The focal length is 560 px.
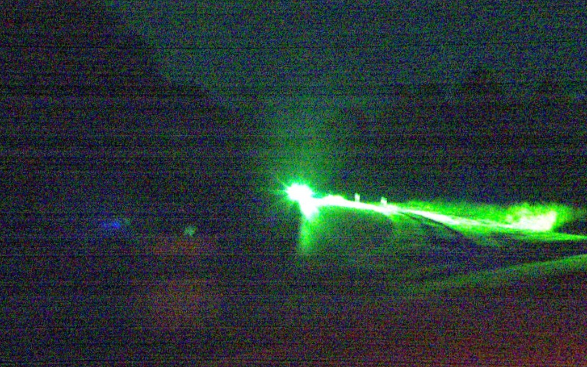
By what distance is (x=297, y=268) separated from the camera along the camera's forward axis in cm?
1344

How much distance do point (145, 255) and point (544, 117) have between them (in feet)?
229

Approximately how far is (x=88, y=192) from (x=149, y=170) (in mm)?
4788

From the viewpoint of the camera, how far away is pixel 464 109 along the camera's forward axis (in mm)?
78015

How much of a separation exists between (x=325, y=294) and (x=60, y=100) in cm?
1256

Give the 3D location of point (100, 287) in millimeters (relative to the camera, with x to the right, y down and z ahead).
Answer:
(-3667, 1904, 10285)

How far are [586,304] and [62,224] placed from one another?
15127mm

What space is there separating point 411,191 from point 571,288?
2543 inches

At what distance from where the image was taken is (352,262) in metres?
14.3

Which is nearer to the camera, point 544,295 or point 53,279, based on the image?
point 544,295

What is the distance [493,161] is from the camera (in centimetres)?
7163

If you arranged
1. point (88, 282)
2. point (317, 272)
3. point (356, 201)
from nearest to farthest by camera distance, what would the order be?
1. point (88, 282)
2. point (317, 272)
3. point (356, 201)

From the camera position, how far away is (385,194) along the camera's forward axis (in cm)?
7559

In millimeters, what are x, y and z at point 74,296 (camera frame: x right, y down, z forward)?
(-3715, 1850, 9091)

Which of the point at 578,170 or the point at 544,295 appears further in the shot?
the point at 578,170

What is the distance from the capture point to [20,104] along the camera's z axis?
15723mm

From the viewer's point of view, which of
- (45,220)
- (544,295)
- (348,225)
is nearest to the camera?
(544,295)

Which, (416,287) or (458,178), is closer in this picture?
(416,287)

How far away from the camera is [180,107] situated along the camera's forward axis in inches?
1368

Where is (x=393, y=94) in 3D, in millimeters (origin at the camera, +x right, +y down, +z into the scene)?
(13361, -11813, 81248)

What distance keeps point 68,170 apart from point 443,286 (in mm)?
14269

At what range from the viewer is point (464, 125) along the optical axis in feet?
255

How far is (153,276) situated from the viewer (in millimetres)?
12038
